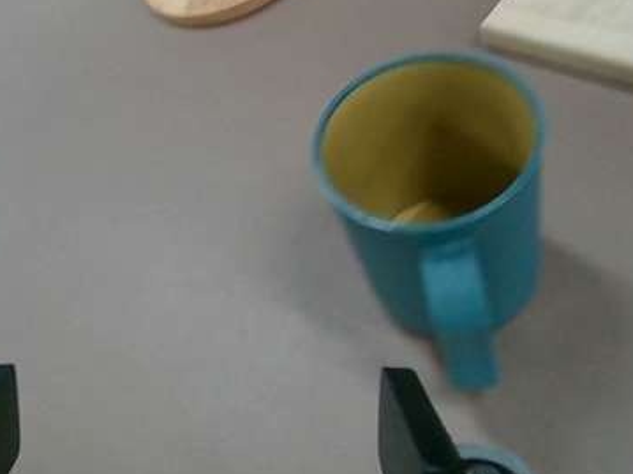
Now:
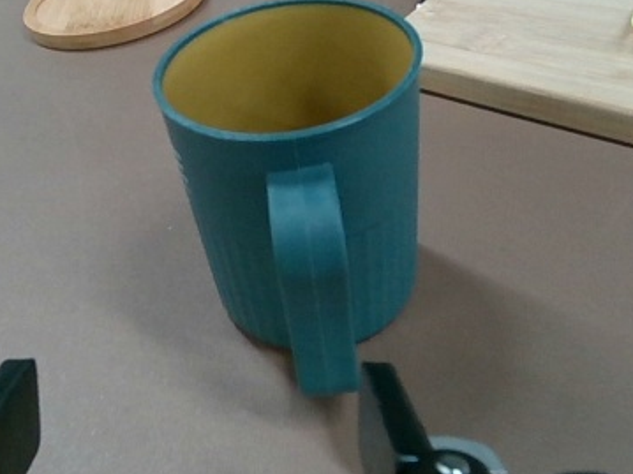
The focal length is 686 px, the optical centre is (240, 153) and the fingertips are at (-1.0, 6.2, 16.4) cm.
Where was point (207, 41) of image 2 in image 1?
[349, 107]
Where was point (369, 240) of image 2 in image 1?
[501, 271]
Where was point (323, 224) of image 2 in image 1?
[469, 294]
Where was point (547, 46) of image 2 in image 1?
out of view
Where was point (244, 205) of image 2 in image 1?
[397, 260]
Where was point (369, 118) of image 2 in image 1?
[502, 205]
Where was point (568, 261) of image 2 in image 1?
out of view
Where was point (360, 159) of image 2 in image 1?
[496, 227]
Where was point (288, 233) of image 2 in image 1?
[442, 303]
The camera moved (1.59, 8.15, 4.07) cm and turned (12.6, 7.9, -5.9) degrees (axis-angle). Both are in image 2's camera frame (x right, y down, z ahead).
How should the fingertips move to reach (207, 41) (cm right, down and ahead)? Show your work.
Same point in image 1: (349, 107)
Lens distortion: small
With the camera's turn undone = (349, 107) rotated by (-12.6, -7.9, 5.9) degrees = (250, 265)
Shift in y = 265 − 41 = 224 px
Pixels from centre = 265 − 153 = 112 px
Depth = (focal length × move down − pixels from centre × move ahead) / shift = (686 × 8.15 − 112 × 4.07) / 224 = (5590.9 − 455.84) / 224 = 5135.06 / 224 = 22.9 cm
Right of the camera = (x − centre x) × depth / focal length = (207 − 240) × 22.9 / 686 = -1.1 cm
Down from the camera = (y − centre y) × depth / focal length = (41 − 153) × 22.9 / 686 = -3.7 cm
From the fingertips = (right, down, depth) − fingertips = (-1.1, -3.7, 22.9) − (-1.0, 6.2, 16.4) = (-0.1, -9.9, 6.5) cm
Is that point where the fingertips would close? no
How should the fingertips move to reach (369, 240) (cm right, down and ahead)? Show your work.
Same point in image 1: (501, 271)
Lens distortion: small
With the camera's turn undone = (501, 271) rotated by (-12.6, -7.9, 5.9) degrees = (390, 449)
Shift in y = 449 − 240 = 209 px
Pixels from centre = 449 − 153 = 296 px
Depth = (focal length × move down − pixels from centre × move ahead) / shift = (686 × 8.15 − 296 × 4.07) / 209 = (5590.9 − 1204.72) / 209 = 4386.18 / 209 = 21.0 cm
Right of the camera = (x − centre x) × depth / focal length = (369 − 240) × 21.0 / 686 = 3.9 cm
Down from the camera = (y − centre y) × depth / focal length = (240 − 153) × 21.0 / 686 = 2.7 cm
From the fingertips = (right, down, depth) − fingertips = (3.9, 2.7, 21.0) − (-1.0, 6.2, 16.4) = (4.9, -3.5, 4.6) cm
Is that point where the fingertips would close? no
